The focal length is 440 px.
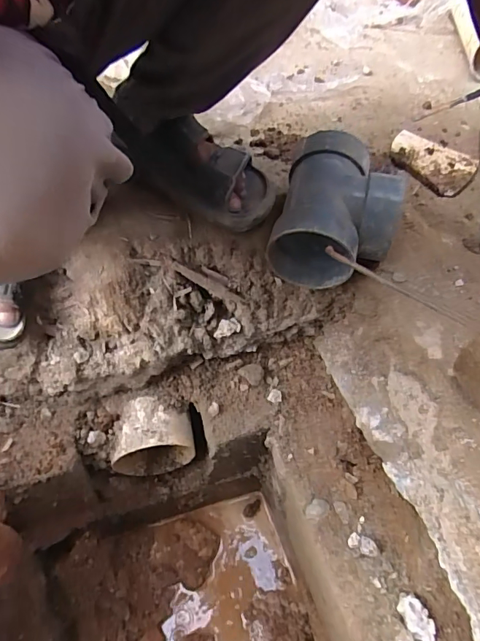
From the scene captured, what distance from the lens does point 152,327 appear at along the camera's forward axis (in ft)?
1.807

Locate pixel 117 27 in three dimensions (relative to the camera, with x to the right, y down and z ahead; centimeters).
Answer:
(-11.4, -27.1, 40.8)

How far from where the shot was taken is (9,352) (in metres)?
0.533

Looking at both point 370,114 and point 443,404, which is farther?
point 370,114

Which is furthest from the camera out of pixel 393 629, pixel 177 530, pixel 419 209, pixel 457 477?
pixel 177 530

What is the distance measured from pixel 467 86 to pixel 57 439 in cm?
87.0

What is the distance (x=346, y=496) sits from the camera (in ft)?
1.732

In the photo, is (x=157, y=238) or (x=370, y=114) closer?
(x=157, y=238)

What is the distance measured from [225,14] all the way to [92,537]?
69.9cm

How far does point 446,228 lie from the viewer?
0.558 metres

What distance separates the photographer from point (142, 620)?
66.0cm

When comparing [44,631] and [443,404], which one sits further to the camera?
[44,631]

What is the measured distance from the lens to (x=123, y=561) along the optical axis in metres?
0.711

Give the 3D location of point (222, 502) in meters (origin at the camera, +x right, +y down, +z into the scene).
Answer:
(-0.030, 0.322, 0.779)

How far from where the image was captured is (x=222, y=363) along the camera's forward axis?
0.613 meters

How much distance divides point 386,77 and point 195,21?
542 millimetres

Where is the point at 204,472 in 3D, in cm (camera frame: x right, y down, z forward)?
(-5.4, 23.3, 67.5)

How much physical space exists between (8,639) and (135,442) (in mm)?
294

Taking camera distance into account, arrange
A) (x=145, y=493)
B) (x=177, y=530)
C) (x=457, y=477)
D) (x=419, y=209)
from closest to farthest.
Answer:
1. (x=457, y=477)
2. (x=419, y=209)
3. (x=145, y=493)
4. (x=177, y=530)

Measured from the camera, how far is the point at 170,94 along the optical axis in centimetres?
48.2

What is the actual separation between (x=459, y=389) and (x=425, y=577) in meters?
0.208

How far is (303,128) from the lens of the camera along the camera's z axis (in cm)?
70.0

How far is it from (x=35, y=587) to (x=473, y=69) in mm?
1076
